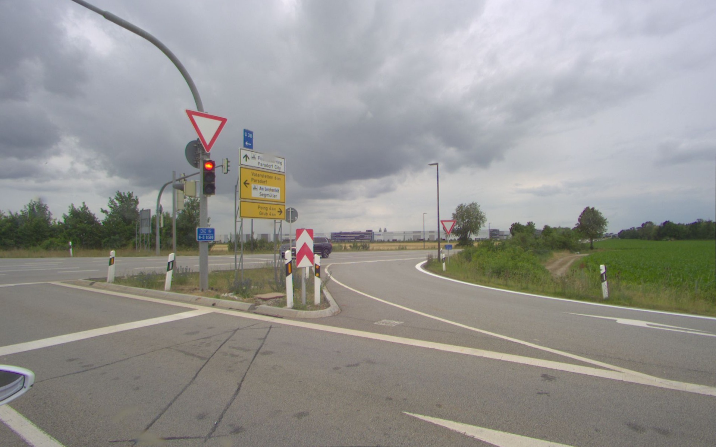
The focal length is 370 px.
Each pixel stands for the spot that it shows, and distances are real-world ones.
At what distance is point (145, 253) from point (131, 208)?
47.5 ft

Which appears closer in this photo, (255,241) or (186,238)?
(186,238)

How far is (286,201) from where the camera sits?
13.9m

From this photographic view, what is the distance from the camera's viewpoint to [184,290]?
959 cm

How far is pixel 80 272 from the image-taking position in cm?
1464

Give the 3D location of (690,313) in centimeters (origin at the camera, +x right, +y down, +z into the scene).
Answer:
(768, 186, 848)

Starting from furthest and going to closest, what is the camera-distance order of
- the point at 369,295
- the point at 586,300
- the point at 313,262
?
the point at 586,300 → the point at 369,295 → the point at 313,262

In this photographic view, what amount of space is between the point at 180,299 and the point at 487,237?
28721 mm

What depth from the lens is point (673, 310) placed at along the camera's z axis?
874 cm

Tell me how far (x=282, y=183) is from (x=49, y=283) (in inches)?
309

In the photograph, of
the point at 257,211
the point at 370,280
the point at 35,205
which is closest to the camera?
the point at 257,211

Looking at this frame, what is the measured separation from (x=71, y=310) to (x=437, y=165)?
2308cm

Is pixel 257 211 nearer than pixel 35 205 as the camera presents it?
Yes

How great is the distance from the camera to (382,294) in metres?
9.95

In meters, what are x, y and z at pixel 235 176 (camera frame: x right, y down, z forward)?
(-4.15, -1.75, 12.40)

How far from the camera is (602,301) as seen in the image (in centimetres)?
1015

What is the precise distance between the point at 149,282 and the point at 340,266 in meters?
12.1

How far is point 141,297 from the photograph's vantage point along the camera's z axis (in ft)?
29.0

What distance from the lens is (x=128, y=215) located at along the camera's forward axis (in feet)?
131

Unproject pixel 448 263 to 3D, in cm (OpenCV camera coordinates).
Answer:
(538, 191, 2194)

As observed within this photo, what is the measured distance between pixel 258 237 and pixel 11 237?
23.6 meters

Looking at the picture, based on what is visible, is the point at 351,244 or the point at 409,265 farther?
the point at 351,244

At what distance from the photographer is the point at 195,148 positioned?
10.1 meters
